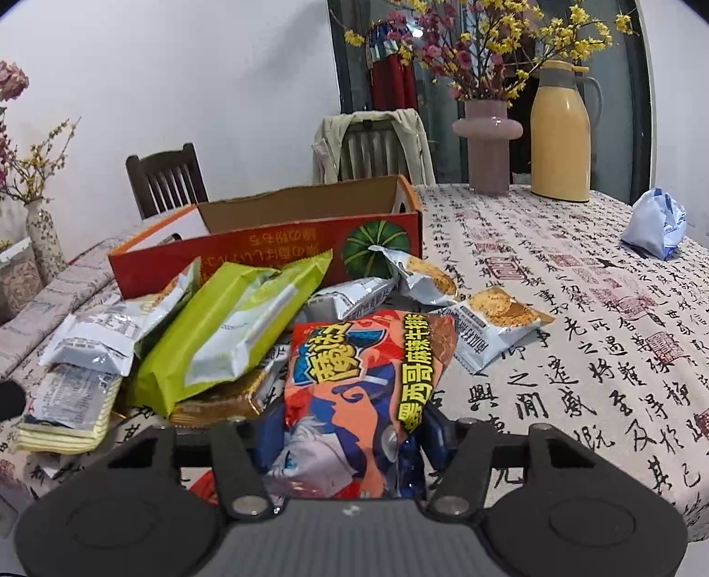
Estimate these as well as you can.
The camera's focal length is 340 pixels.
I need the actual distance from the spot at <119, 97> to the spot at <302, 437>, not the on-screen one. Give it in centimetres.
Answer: Close to 126.9 centimetres.
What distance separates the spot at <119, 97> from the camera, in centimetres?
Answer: Somewhere near 82.3 centimetres.
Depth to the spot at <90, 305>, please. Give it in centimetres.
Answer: The depth is 38.1 centimetres.
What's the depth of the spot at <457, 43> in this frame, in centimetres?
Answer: Maybe 53.5 centimetres.
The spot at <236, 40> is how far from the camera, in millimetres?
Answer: The spot at <236, 40> sits about 1560 millimetres away.
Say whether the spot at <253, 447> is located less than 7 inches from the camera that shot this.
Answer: yes
